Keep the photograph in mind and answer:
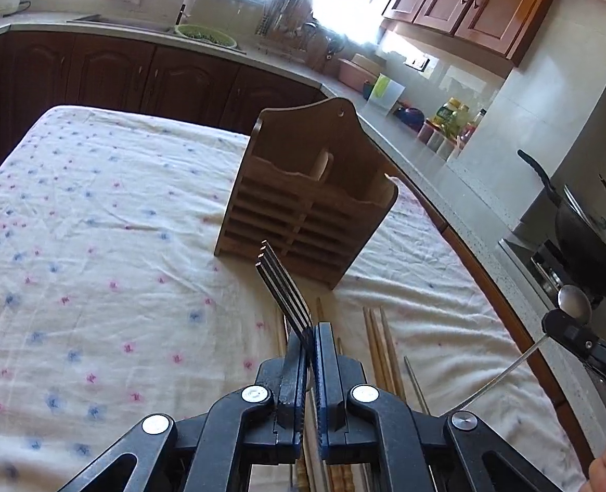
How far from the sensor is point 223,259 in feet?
1.068

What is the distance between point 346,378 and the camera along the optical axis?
0.322 feet

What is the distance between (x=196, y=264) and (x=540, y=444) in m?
0.497

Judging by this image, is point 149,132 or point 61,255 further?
point 149,132

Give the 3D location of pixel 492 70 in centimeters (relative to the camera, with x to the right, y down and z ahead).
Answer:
(80.2, -75.1, 104.3)

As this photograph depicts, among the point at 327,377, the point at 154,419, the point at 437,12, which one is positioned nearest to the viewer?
the point at 154,419

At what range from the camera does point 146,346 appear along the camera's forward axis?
21.5cm

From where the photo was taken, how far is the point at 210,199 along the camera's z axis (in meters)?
0.391

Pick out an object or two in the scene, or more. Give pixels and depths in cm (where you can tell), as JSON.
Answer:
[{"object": "kitchen counter", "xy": [452, 168]}, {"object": "metal fork", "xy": [281, 285]}, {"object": "flowered cloth", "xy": [61, 273], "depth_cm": 21.8}, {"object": "thin metal stick", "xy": [416, 385], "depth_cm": 29.5}, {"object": "wooden utensil holder", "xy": [306, 199], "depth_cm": 28.9}, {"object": "spoon", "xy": [574, 301]}]

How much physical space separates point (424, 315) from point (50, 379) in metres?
0.411

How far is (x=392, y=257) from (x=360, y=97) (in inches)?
46.00

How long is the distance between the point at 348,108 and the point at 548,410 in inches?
20.44

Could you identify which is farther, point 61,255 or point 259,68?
point 259,68

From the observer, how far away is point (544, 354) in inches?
15.93

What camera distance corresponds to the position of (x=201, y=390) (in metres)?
0.210

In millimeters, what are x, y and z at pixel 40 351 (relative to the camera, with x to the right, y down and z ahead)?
(-189, 75, 165)

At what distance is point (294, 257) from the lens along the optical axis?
33.2cm

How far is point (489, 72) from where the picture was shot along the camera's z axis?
42.83 inches
